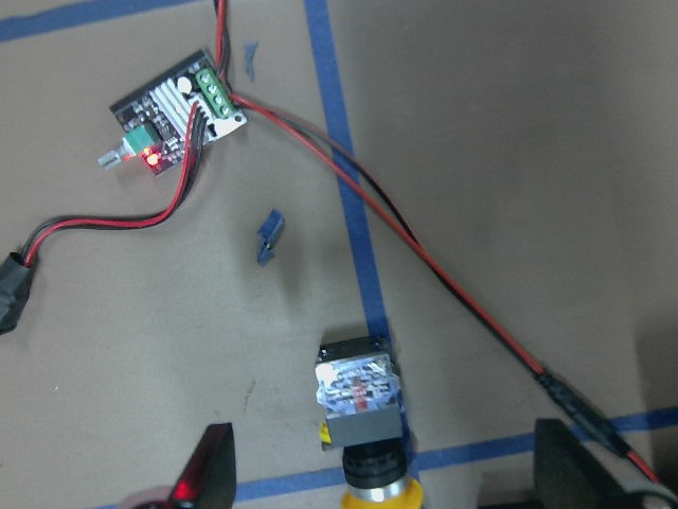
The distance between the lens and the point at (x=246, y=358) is 24.1 centimetres.
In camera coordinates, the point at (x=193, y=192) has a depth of 23.0 centimetres.
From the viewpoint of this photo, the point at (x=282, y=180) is 22.9 centimetres away.
